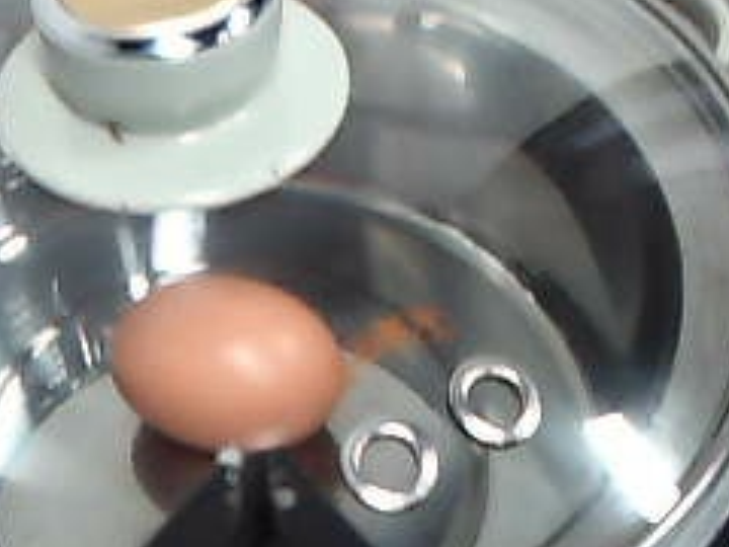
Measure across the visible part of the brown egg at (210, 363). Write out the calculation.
Real size ≈ 5.3 cm
Endpoints: (110, 363), (347, 363)
Size in pixels = 347 − 110 = 237 px
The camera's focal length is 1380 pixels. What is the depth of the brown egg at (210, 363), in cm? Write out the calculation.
Distance = focal length × real size / size in pixels = 1380 × 5.3 / 237 = 30.9 cm
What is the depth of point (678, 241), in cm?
28.9
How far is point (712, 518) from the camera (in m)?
0.24
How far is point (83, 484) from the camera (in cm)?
36.2
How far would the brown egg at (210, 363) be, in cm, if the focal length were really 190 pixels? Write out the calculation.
Distance = focal length × real size / size in pixels = 190 × 5.3 / 237 = 4.2 cm
